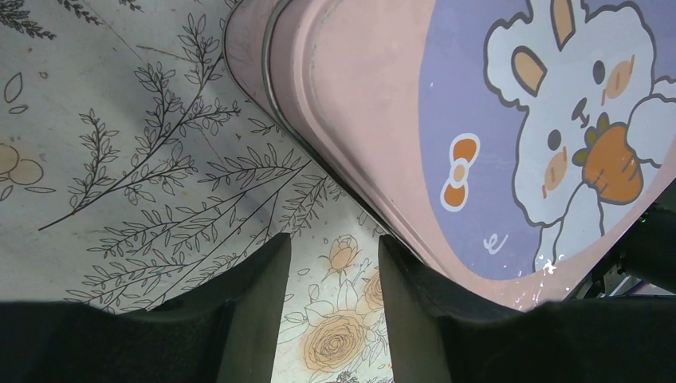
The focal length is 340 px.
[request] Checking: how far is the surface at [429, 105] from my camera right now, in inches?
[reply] 4 in
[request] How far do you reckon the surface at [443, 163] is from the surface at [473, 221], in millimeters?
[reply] 29 mm
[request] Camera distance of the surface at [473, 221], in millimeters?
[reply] 122 mm
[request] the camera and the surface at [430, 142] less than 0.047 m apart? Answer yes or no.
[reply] no
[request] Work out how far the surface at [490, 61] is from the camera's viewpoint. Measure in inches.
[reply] 4 in
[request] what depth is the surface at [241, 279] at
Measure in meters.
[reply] 0.09 m
